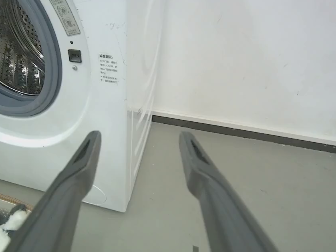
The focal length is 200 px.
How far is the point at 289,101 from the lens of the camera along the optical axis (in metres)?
0.868

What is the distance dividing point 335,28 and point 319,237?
0.662 m

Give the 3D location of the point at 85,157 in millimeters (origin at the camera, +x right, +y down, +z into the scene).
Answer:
(-38, 15, 86)

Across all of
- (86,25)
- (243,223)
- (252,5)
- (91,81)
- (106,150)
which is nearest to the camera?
(243,223)

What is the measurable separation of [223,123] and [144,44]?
0.625 metres

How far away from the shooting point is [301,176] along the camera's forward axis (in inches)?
33.08

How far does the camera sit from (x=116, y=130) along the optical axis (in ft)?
1.261

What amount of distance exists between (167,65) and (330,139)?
772 millimetres

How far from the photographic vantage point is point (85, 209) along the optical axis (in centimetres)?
58.7

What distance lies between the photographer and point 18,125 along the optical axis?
1.443 ft

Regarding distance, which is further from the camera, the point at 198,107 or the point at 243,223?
the point at 198,107

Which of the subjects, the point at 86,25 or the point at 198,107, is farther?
the point at 198,107

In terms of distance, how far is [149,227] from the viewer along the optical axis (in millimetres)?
584

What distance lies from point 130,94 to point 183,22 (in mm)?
488

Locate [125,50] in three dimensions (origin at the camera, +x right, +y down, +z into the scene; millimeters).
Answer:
(-64, -114, 291)

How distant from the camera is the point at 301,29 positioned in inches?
28.05

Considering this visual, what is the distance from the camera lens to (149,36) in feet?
1.569

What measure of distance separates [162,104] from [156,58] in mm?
279

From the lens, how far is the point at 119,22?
26.7 centimetres

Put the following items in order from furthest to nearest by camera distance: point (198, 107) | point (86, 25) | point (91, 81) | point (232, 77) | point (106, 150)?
point (198, 107), point (232, 77), point (106, 150), point (91, 81), point (86, 25)

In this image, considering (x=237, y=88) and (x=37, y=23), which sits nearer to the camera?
(x=37, y=23)

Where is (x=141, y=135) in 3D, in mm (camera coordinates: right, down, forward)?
(-90, 29, 654)

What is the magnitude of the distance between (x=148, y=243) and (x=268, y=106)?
707mm
